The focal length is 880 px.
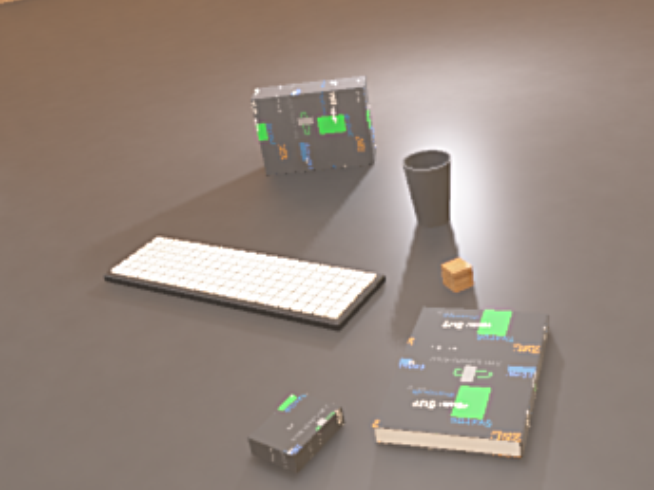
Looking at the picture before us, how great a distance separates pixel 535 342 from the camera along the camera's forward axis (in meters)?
1.037

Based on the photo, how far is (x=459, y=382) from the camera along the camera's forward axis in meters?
0.996

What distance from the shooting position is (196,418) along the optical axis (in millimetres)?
1054

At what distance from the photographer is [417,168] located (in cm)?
138.8

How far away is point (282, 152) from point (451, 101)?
430mm

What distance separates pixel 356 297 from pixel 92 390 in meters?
0.366

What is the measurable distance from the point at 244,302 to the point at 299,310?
0.090m

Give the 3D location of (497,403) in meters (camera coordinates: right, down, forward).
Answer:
(0.185, 0.172, 0.954)

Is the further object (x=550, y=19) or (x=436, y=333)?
(x=550, y=19)

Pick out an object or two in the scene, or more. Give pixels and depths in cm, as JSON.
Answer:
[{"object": "cup", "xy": [430, 185], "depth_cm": 133.1}, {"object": "keyboard", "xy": [250, 282], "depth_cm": 128.4}, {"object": "box", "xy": [314, 126], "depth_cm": 160.1}]

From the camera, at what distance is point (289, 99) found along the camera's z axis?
158.1 centimetres

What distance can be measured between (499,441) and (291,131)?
849 millimetres

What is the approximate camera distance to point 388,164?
1617 millimetres

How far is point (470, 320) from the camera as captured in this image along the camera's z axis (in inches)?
43.28

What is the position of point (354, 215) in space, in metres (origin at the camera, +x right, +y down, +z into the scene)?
(0.046, -0.049, 1.456)

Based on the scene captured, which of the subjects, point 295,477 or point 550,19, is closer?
point 295,477

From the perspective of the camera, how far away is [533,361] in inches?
39.62

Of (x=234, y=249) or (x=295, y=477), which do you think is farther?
(x=234, y=249)
